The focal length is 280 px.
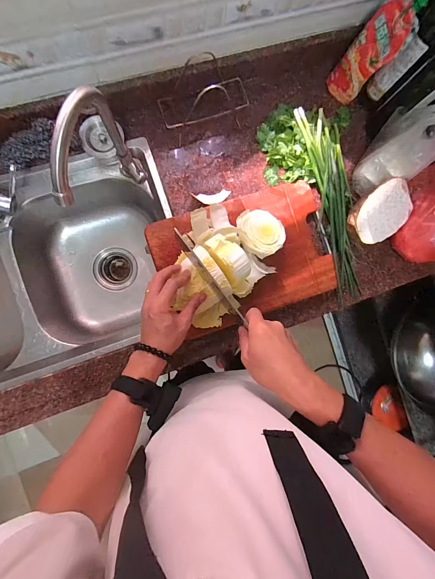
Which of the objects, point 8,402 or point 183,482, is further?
point 8,402

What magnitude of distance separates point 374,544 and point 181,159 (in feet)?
2.072

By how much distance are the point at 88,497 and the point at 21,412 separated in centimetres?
31.9

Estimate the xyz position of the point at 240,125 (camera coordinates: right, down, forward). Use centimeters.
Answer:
(4.8, -34.8, 60.0)

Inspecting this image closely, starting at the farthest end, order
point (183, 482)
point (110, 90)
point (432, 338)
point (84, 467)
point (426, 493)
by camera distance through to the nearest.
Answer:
point (432, 338), point (110, 90), point (84, 467), point (426, 493), point (183, 482)

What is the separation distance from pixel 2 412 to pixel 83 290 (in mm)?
301

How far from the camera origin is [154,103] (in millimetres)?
560

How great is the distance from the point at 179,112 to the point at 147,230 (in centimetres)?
25.3

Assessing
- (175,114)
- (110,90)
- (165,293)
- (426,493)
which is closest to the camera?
(426,493)

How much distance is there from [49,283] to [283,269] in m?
0.560

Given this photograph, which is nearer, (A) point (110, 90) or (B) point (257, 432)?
(B) point (257, 432)

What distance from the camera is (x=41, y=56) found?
1.428 ft

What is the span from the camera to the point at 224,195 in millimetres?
584

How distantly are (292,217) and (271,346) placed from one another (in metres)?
0.329

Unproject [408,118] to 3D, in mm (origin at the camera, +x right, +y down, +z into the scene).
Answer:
(363, -326, 538)

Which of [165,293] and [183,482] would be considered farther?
[165,293]

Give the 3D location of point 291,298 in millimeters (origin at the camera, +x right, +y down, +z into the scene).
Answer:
(154, 19, 586)

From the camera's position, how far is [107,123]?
16.46 inches

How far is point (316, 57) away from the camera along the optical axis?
60.5 centimetres

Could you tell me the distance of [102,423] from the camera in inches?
14.32

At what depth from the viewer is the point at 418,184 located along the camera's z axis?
60.8 centimetres

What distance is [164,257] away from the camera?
55.9 cm

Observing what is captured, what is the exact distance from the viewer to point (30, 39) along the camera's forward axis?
0.405 m
